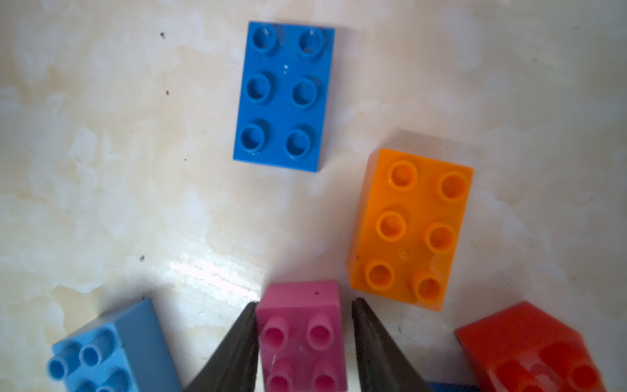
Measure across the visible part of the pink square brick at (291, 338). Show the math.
Real size ≈ 3.1 cm
Endpoints: (259, 342), (342, 334)
Apparent size = √((342 - 259)² + (342 - 334)²) = 83 px
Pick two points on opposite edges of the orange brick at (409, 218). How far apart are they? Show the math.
Real size ≈ 5.1 cm
Endpoints: (391, 298), (423, 157)
Apparent size = √((423 - 391)² + (298 - 157)²) = 145 px
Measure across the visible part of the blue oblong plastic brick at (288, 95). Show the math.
Real size ≈ 3.2 cm
Endpoints: (241, 89), (325, 100)
Apparent size = √((325 - 241)² + (100 - 89)²) = 85 px
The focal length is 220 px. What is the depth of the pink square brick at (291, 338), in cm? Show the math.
Depth = focal length × real size / apparent size = 220 × 3.1 / 83 = 8.2 cm
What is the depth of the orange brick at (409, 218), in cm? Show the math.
Depth = focal length × real size / apparent size = 220 × 5.1 / 145 = 7.7 cm
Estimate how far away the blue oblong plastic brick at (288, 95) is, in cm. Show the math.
Depth = focal length × real size / apparent size = 220 × 3.2 / 85 = 8.3 cm
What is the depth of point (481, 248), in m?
0.096
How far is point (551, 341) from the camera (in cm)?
7.6
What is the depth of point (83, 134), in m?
0.112
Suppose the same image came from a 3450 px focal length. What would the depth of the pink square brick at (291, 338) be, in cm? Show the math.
Depth = focal length × real size / apparent size = 3450 × 3.1 / 83 = 128.9 cm
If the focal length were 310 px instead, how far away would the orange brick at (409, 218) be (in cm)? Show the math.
Depth = focal length × real size / apparent size = 310 × 5.1 / 145 = 10.9 cm
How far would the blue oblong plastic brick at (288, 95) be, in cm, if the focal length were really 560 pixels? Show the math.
Depth = focal length × real size / apparent size = 560 × 3.2 / 85 = 21.1 cm
